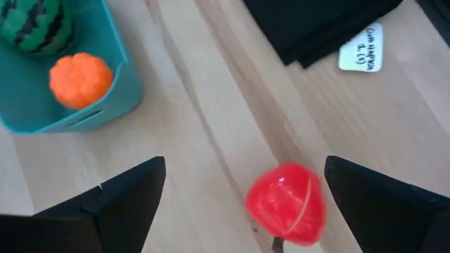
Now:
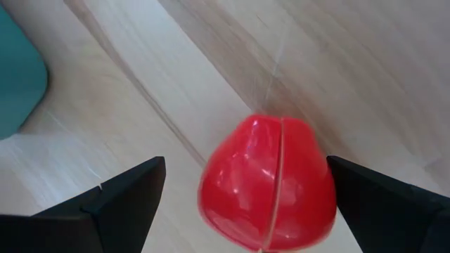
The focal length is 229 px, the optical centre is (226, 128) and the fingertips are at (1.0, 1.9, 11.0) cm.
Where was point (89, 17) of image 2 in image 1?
[186, 74]
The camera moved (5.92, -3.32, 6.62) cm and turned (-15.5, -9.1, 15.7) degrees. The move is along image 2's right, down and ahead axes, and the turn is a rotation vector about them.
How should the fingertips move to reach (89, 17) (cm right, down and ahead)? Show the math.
Match in image 1: (186, 74)
Lens distortion: small
With the camera's turn undone = (186, 74) rotated by (15.5, 9.1, -15.7) degrees = (197, 14)
Parallax in x = 197 − 89 = 108 px
Pixels from centre = 197 − 226 = -29 px
Depth = (focal length × move right − pixels from centre × move ahead) / parallax = (229 × 5.92 − (-29) × 6.62) / 108 = (1355.68 − (-191.98)) / 108 = 1547.66 / 108 = 14.3 cm
Right of the camera ≈ -8.7 cm
Down from the camera ≈ -7.1 cm
From the fingertips = (right, down, depth) − fingertips = (-8.7, -7.1, 14.3) − (1.0, 1.9, 11.0) = (-9.7, -9.0, 3.3) cm
Between the fingers? no
